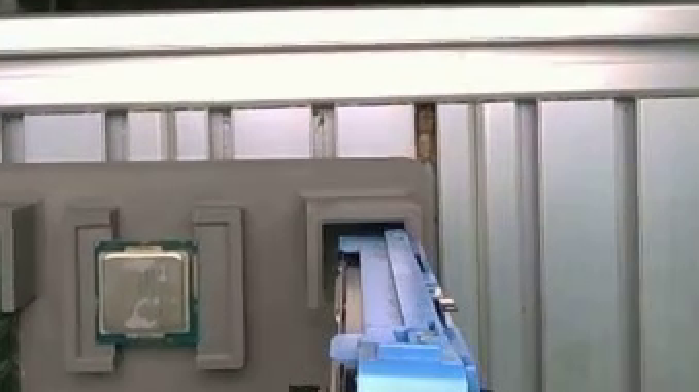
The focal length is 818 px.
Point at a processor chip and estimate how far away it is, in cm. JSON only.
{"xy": [145, 292], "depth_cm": 29.5}
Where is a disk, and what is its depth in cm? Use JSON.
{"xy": [395, 302], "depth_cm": 18.4}
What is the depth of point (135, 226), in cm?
30.3
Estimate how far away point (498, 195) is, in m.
0.323
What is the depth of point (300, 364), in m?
0.309
